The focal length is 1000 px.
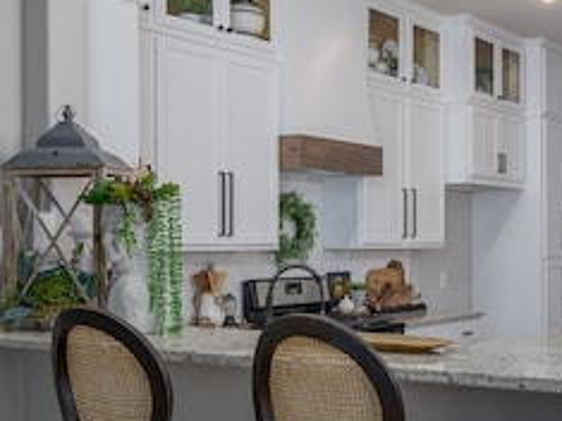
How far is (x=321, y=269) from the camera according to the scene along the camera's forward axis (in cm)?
568

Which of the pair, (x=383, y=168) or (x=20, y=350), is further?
(x=383, y=168)

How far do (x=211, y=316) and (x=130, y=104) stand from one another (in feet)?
3.93

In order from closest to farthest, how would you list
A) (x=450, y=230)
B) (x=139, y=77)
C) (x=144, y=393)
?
(x=144, y=393) < (x=139, y=77) < (x=450, y=230)

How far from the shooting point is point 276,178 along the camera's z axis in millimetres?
4955

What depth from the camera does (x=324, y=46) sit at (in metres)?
5.24

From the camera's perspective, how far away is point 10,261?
3.50m

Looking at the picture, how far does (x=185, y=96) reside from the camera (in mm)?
4485

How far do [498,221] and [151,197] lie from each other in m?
4.10

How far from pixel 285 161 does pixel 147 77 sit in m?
0.89

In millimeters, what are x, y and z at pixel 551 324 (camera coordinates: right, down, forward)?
(1908, 806, 6873)

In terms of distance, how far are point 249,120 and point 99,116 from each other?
1110 mm

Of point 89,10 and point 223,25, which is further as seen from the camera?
point 223,25

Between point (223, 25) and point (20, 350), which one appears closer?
point (20, 350)

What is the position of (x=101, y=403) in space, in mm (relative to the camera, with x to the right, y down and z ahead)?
(-422, 465, 2500)

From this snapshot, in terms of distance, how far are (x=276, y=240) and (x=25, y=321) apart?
1726mm

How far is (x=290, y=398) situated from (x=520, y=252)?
16.7ft

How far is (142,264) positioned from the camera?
340cm

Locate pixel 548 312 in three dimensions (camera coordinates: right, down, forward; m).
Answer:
(1.88, 0.72, 6.83)

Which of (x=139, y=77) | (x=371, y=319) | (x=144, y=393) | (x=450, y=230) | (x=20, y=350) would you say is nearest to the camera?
(x=144, y=393)

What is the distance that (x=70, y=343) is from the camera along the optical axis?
8.47 ft

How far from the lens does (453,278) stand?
6.85 metres

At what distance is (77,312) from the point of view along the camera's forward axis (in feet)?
8.32
